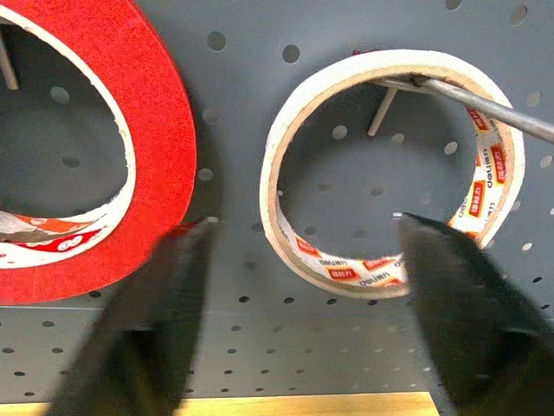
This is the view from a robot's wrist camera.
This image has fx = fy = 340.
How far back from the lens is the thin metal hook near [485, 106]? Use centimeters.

Its depth is about 8.8 centimeters.

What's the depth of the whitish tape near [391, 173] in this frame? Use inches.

The whitish tape near [391, 173] sits about 5.4 inches away.

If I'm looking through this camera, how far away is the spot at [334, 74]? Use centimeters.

Somewhere near 9.6 centimeters.

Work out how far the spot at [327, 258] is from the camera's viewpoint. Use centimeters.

The depth is 15.0 centimeters.

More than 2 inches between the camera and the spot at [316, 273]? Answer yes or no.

Yes

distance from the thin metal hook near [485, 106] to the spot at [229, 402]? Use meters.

They're about 0.235 meters apart.

